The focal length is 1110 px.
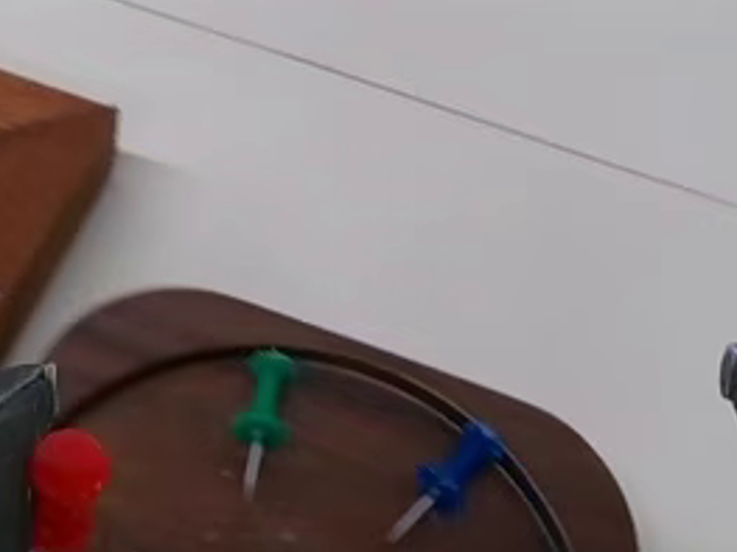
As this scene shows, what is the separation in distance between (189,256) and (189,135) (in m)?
0.031

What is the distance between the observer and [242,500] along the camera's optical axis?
151 mm

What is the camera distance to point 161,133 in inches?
8.06

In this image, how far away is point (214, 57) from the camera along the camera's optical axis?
0.740 feet

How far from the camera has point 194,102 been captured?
21.3 centimetres

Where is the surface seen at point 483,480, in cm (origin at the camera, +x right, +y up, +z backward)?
(1.6, -3.0, -16.2)

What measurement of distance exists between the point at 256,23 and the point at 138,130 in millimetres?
49

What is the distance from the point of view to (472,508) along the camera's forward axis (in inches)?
6.25

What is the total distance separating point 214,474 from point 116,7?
11.9 centimetres

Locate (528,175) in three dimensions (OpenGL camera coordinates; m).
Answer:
(0.032, 0.020, -0.227)

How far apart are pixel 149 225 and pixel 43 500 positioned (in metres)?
0.100

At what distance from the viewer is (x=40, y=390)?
97 mm

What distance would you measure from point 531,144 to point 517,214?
0.93 inches

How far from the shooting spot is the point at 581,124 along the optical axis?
24.4cm

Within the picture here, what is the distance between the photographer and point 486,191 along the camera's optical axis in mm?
220

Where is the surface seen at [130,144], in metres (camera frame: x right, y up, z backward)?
(-0.044, 0.024, -0.200)

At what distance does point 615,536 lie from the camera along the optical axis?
0.161m
